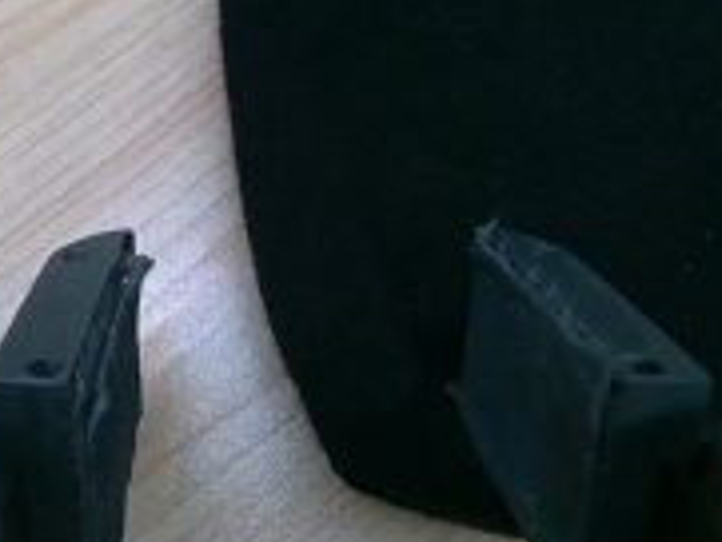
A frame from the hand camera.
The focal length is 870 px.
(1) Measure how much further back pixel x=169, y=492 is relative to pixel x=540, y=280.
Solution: About 0.022 metres further away.
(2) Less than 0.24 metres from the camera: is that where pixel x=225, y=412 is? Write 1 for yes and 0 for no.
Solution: 1
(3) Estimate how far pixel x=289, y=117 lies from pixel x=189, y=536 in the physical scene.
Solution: About 0.056 metres apart.
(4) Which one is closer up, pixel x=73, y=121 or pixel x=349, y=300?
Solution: It's pixel x=349, y=300.
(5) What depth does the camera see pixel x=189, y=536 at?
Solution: 0.110 metres.
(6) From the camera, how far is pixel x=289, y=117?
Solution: Around 0.116 metres.
